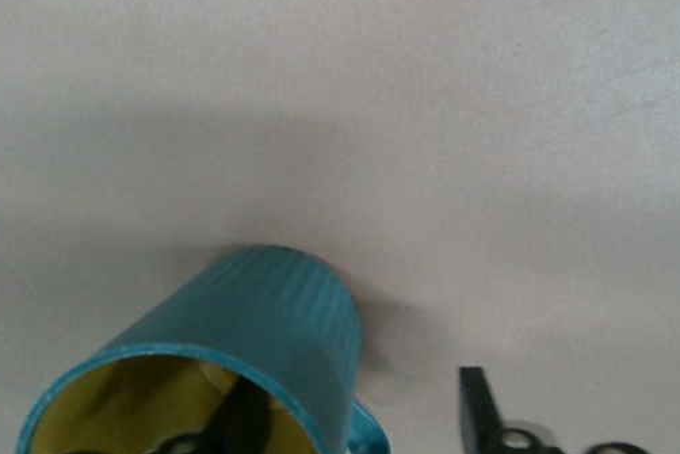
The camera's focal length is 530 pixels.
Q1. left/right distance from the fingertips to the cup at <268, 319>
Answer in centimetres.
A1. left 2.8

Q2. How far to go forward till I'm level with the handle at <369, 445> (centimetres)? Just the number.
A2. 3.8

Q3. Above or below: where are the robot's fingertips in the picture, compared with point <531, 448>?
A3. above

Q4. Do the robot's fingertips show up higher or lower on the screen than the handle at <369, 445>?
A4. higher

